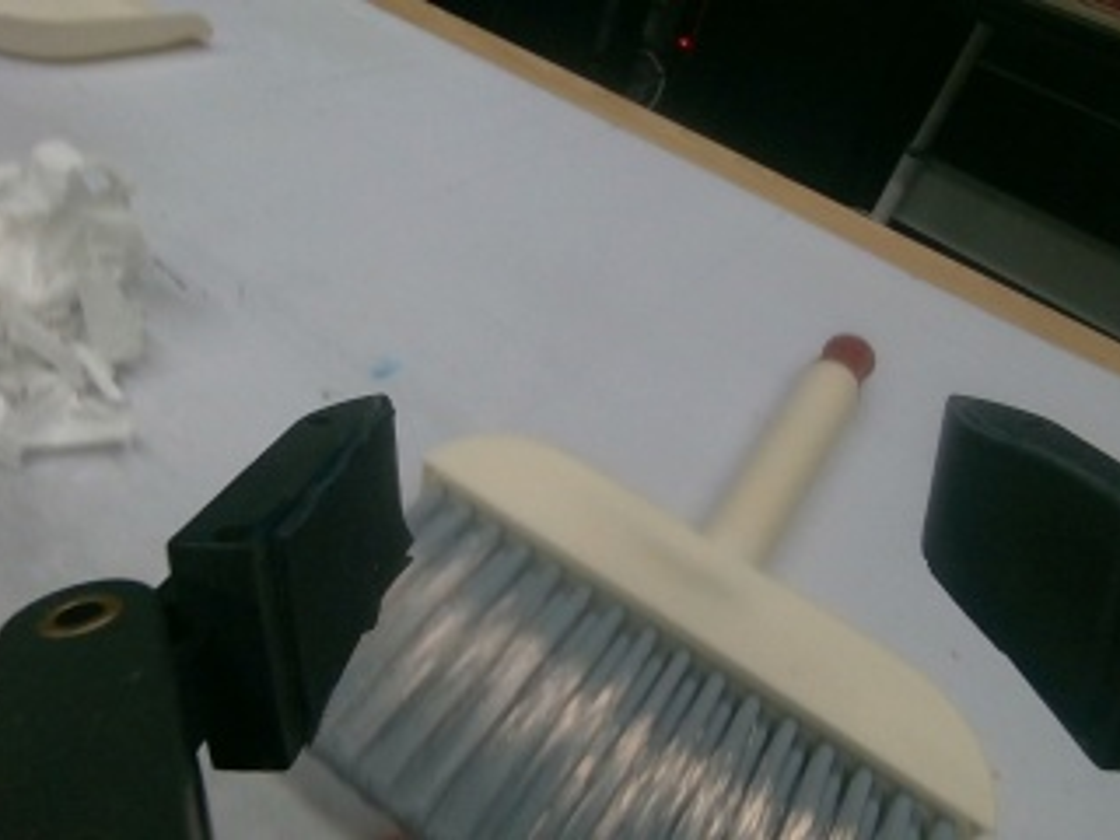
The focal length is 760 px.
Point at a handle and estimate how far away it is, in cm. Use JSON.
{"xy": [747, 523], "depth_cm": 24.4}
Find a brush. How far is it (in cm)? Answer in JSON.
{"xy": [603, 691], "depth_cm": 17.8}
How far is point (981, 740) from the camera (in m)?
0.209
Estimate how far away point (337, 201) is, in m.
0.329
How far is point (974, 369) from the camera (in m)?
0.356
